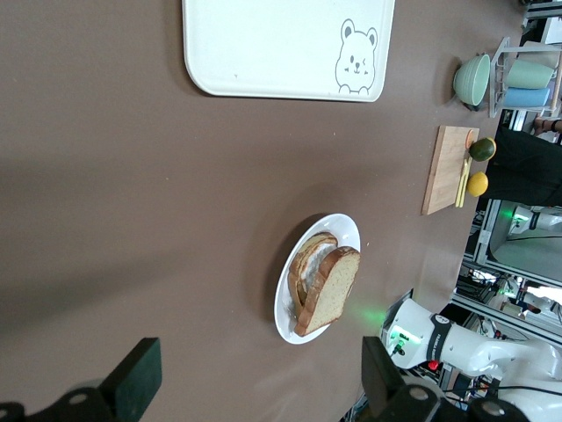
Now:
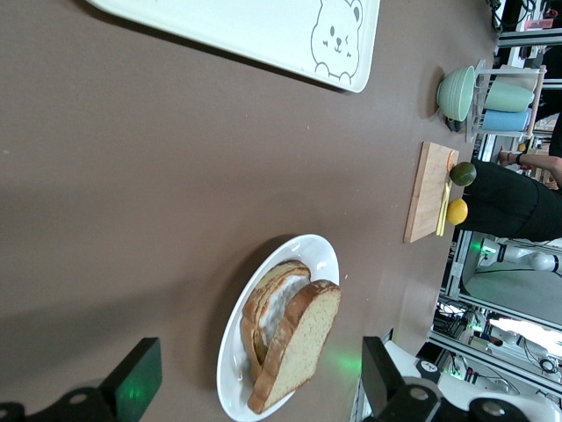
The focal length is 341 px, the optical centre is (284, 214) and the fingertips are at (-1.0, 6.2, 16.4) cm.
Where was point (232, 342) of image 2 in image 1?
[283, 290]
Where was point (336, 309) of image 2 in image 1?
[357, 268]
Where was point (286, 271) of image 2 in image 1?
[319, 240]
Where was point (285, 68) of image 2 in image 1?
[315, 98]
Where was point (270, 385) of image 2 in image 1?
[309, 318]
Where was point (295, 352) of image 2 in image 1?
[326, 297]
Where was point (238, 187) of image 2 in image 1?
[285, 183]
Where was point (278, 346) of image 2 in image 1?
[314, 291]
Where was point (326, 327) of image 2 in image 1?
[349, 280]
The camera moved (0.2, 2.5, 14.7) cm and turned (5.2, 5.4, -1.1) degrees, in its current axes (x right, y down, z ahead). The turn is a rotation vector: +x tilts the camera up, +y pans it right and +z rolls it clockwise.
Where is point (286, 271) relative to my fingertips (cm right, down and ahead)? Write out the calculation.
Match in image 1: (319, 240)
Lens distortion: small
With the camera's turn undone = (319, 240) rotated by (-5.2, -5.4, 1.1) degrees = (286, 272)
Shift in y = 272 - 271 = 1 px, too small to triangulate
Depth by eye ~ 38.0 cm
Right of the camera = (x - centre x) * depth / focal length = (286 - 284) * 38.0 / 341 = 0.2 cm
Down from the camera = (y - centre y) * depth / focal length = (271 - 214) * 38.0 / 341 = 6.4 cm
From the fingertips = (right, down, depth) - fingertips = (0.2, 6.4, 38.0) - (-1.0, 6.2, 16.4) = (1.2, 0.2, 21.6) cm
If I closed now, would that point be between the fingertips? no
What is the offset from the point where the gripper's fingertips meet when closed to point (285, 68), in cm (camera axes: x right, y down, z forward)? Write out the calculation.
Match in image 1: (315, 98)
Lens distortion: small
With the camera's turn undone = (315, 98) rotated by (-5.2, -5.4, 1.1) degrees = (284, 132)
Shift in y = 132 - 68 = 64 px
Pixels from centre = 132 - 214 = -82 px
Depth = (focal length * move down - pixels from centre * move ahead) / shift = (341 * 2.5 - (-82) * 14.7) / 64 = (852.5 - (-1205.4)) / 64 = 2057.9 / 64 = 32.2 cm
Right of the camera ~ 0.2 cm
Down from the camera ~ -13.9 cm
From the fingertips = (right, down, depth) - fingertips = (0.2, -13.9, 32.2) - (-1.0, 6.2, 16.4) = (1.2, -20.1, 15.8) cm
If I closed now, would that point be between the fingertips? no
